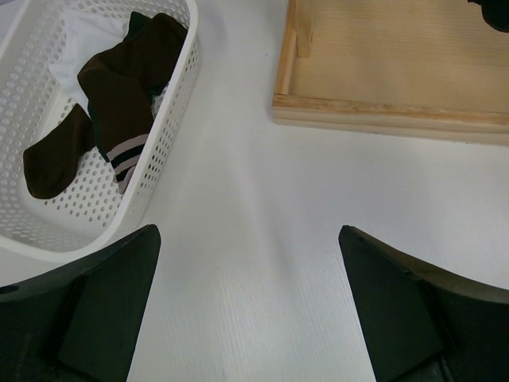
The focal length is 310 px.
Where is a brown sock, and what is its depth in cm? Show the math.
Pixel: (50, 162)
Edge pixels: (27, 185), (92, 127)
Apparent size = √((92 - 27)² + (185 - 127)²) = 87 px
Physical size ≈ 11.7 cm
Distance = focal length × physical size / apparent size = 310 × 11.7 / 87 = 41.7 cm
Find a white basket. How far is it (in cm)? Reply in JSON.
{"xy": [62, 228], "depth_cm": 40.7}
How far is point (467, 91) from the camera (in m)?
0.372
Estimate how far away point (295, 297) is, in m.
0.359
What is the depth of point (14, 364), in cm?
6.2
